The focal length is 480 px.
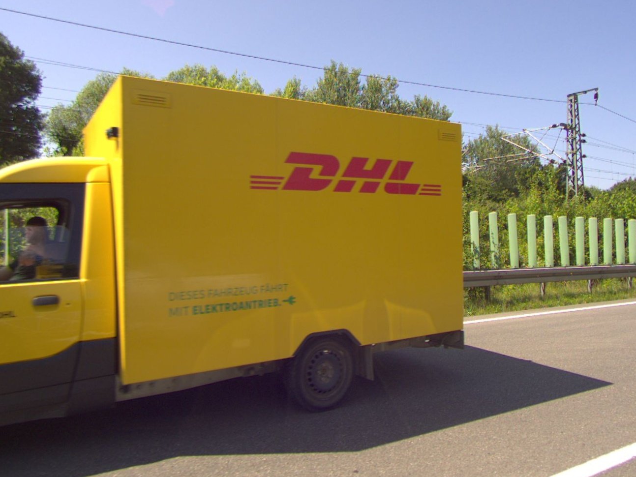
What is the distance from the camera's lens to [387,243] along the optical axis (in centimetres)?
435

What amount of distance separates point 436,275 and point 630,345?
363 centimetres

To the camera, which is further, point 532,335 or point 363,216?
point 532,335

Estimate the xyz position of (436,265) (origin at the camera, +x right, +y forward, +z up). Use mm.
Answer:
(1128, 4673, -249)

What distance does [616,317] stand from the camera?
8.66 metres

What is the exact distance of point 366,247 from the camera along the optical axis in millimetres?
4208

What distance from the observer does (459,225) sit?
4.85 m

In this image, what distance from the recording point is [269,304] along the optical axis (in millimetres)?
3702

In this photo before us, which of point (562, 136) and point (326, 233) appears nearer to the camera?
point (326, 233)

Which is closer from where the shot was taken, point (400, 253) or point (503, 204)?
point (400, 253)

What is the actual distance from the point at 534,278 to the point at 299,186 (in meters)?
9.40

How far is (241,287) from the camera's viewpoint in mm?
3722

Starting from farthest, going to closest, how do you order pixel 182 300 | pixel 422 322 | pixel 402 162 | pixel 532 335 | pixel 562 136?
pixel 562 136
pixel 532 335
pixel 422 322
pixel 402 162
pixel 182 300

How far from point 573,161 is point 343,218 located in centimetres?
2899

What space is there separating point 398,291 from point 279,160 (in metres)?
1.61

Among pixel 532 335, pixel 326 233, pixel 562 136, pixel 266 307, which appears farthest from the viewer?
pixel 562 136

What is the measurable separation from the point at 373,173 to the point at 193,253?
5.67 feet

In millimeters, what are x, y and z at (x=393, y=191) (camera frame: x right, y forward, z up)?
(676, 4368, 410)

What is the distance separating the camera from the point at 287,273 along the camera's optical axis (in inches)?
149

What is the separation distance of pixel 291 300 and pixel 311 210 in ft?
2.33

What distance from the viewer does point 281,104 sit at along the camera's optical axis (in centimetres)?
373

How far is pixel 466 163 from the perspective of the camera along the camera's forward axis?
192 inches

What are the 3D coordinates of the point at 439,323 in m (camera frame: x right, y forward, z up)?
(1.15, 4.68, -0.77)
